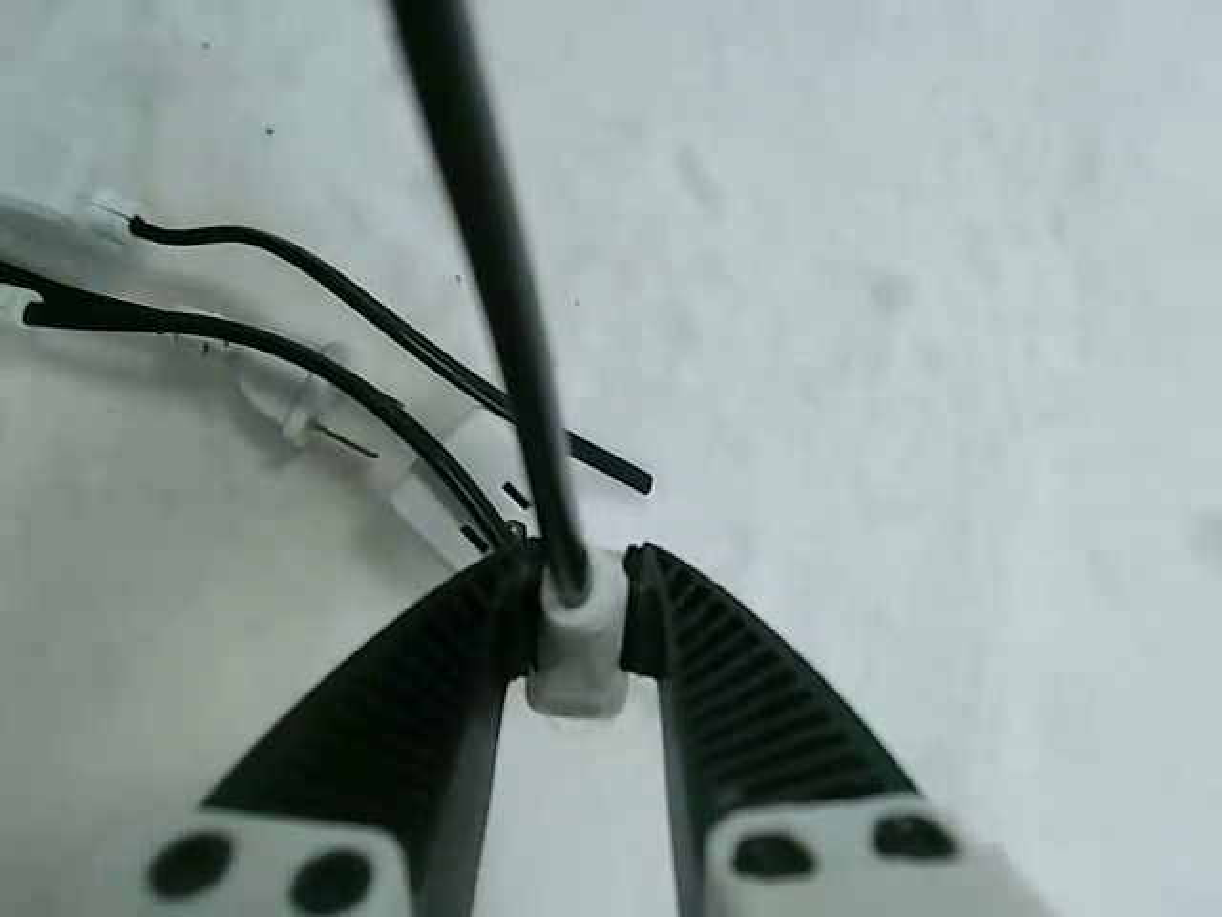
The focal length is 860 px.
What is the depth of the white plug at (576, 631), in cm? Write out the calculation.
True size ≈ 1.2 cm
Opposite edges: (541, 629), (623, 634)
Apparent size = √((623 - 541)² + (634 - 629)²) = 82 px
Distance = focal length × true size / apparent size = 860 × 1.2 / 82 = 12.6 cm
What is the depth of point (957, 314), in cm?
19.8
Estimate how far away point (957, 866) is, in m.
0.07
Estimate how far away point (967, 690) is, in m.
0.19
